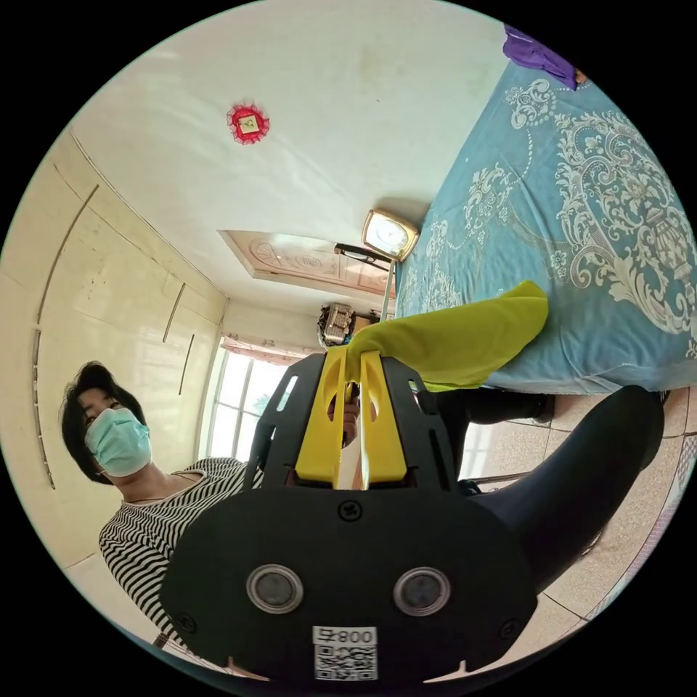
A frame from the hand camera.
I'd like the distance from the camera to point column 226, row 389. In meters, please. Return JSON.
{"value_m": 4.507}
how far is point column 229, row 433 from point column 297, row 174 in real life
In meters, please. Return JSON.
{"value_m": 5.412}
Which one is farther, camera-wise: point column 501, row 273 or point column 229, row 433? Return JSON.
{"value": "point column 229, row 433"}
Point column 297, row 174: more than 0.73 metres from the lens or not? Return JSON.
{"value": true}
